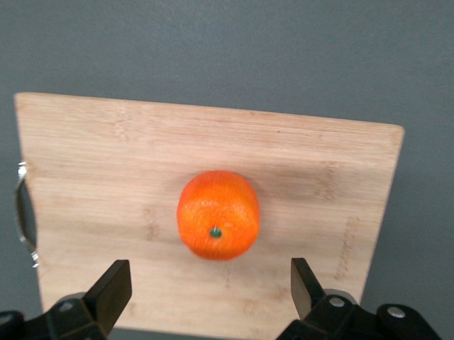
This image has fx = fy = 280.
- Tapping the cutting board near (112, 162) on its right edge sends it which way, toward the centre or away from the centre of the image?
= away from the centre
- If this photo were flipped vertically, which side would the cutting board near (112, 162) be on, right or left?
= left
